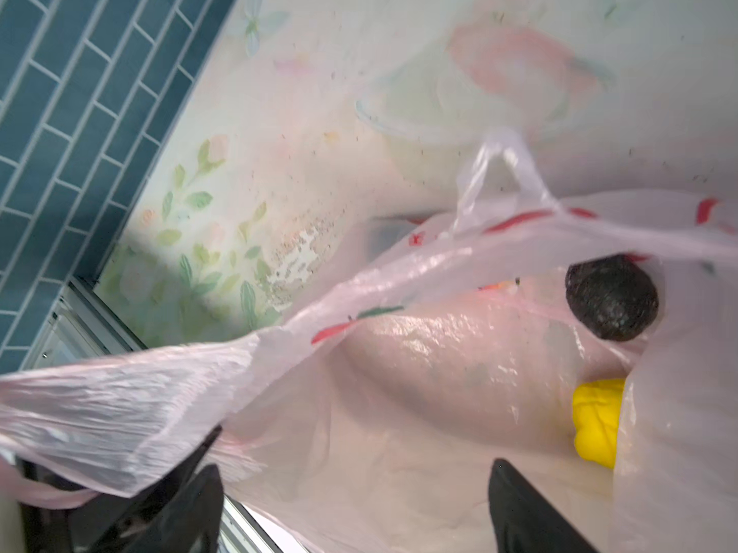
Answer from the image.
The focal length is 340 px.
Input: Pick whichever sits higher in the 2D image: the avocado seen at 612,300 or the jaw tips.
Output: the avocado seen at 612,300
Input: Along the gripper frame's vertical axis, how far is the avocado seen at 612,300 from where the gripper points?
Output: 2.0 inches down
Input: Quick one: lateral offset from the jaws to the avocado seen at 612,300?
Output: 8.4 inches to the right
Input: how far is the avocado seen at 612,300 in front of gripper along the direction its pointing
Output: 7.1 inches
